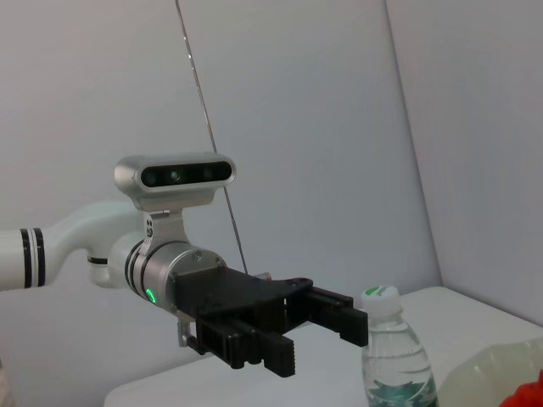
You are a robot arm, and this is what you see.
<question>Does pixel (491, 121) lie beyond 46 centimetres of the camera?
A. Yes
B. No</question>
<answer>A</answer>
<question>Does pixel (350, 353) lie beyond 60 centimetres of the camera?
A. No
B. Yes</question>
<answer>B</answer>
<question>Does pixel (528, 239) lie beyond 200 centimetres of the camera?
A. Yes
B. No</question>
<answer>B</answer>
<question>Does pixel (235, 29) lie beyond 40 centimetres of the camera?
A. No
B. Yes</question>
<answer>B</answer>
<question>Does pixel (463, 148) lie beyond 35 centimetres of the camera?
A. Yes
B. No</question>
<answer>A</answer>
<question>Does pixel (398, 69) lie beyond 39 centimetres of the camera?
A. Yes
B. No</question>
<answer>A</answer>
